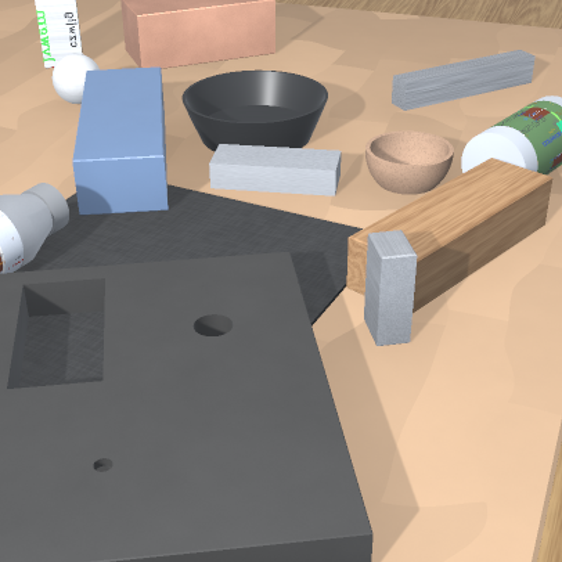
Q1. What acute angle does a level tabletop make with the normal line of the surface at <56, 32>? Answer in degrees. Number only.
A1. 0

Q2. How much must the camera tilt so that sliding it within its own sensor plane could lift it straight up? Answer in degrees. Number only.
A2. 31

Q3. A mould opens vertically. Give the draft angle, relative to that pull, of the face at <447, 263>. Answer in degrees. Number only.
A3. 0

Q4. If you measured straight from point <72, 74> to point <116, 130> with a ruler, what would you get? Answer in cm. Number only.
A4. 15.3

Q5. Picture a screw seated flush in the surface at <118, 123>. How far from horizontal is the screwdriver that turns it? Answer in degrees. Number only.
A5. 90

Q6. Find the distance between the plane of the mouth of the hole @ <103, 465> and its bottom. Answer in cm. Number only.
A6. 0.4

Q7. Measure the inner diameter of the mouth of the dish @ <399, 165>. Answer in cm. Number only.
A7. 5.3

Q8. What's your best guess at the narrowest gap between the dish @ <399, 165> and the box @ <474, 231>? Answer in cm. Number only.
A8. 3.0

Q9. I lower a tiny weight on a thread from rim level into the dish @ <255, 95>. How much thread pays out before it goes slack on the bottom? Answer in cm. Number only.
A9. 2.4

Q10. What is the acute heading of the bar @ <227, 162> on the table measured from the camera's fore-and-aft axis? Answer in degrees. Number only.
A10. 81

